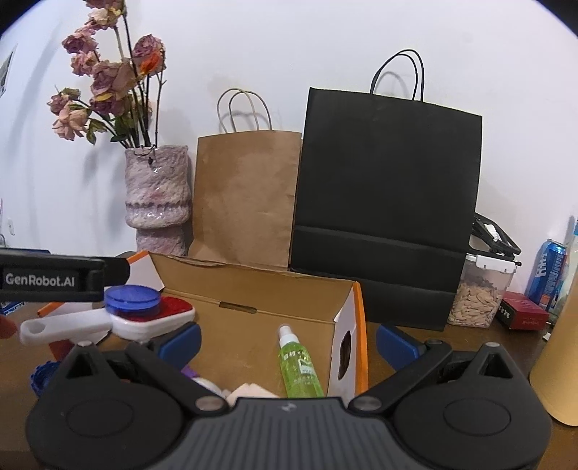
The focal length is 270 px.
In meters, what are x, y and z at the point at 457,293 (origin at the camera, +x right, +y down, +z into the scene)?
(0.256, 0.049, 0.353)

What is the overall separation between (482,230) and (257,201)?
0.346 meters

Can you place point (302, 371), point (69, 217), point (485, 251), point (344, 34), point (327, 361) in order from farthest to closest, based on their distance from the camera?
point (69, 217), point (344, 34), point (485, 251), point (327, 361), point (302, 371)

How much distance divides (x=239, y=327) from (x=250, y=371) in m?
0.084

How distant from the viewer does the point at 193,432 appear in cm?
4.5

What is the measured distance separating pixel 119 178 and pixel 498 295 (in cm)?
83.8

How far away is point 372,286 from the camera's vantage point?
369mm

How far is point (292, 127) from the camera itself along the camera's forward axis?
0.431 meters

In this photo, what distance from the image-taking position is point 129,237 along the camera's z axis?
601 mm

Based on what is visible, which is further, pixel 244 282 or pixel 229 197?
pixel 229 197

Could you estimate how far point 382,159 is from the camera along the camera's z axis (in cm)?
31.8

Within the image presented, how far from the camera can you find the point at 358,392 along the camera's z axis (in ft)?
0.547

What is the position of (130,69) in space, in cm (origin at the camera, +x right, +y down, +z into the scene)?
(-24.2, -29.0, 27.4)

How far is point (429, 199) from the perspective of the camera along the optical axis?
314 mm

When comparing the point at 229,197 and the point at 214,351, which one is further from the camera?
the point at 229,197

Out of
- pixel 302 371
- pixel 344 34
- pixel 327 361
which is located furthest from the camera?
pixel 344 34

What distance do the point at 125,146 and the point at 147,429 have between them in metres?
0.523

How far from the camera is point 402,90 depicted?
0.364 m

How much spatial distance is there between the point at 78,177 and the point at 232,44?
0.587 metres

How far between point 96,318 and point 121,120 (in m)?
0.338

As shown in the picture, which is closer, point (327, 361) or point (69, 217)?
point (327, 361)

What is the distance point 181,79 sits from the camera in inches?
17.24

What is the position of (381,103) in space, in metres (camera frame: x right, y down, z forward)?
(0.121, -0.208, 0.298)
